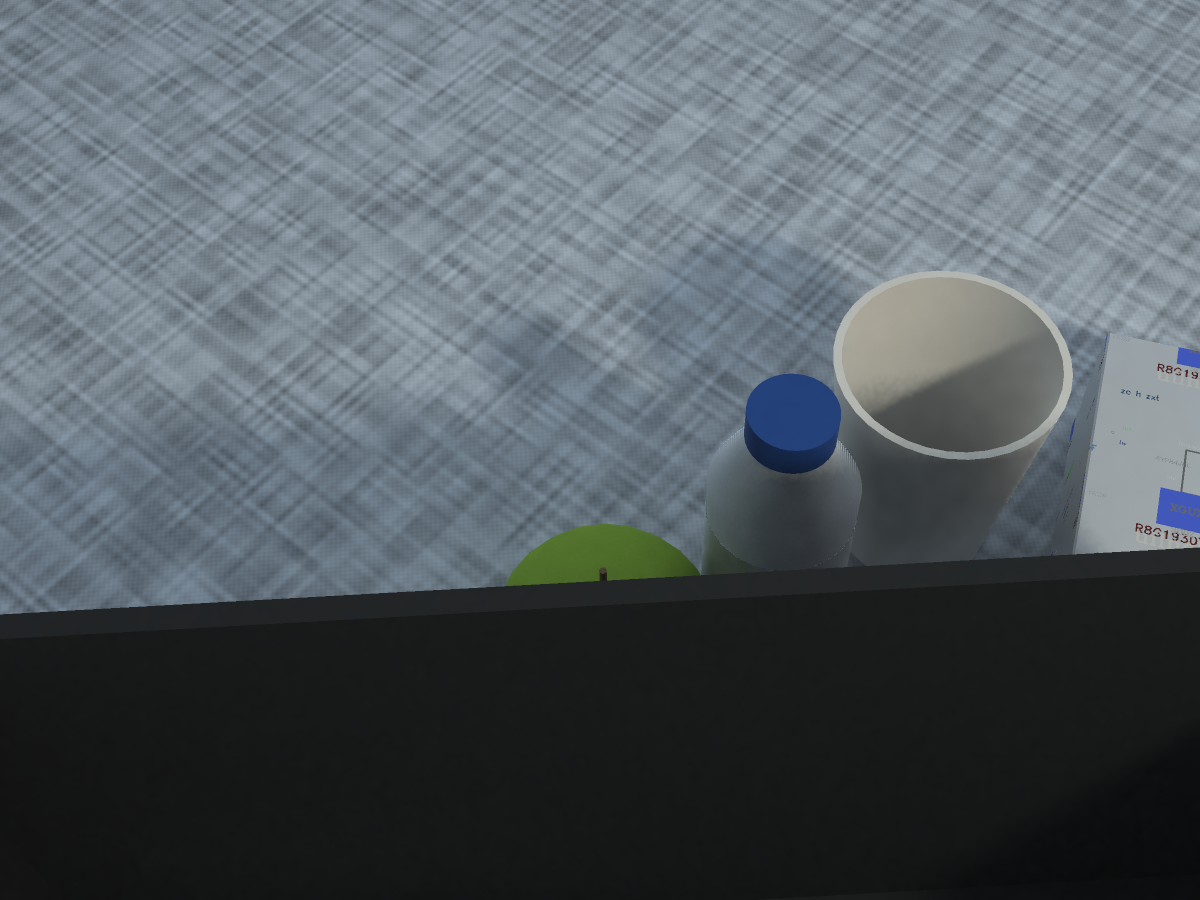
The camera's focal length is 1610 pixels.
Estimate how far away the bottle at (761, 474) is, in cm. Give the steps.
Actual size ≈ 5.0 cm
Opposite edges: (708, 472), (860, 480)
Size in the image = √((860 − 708)² + (480 − 472)²) = 152 px
Distance from the camera = focal length × actual size ÷ size in the image = 1610 × 5.0 ÷ 152 = 53.0 cm
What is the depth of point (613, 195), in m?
0.749
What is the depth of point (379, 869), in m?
0.515
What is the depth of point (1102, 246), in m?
0.724
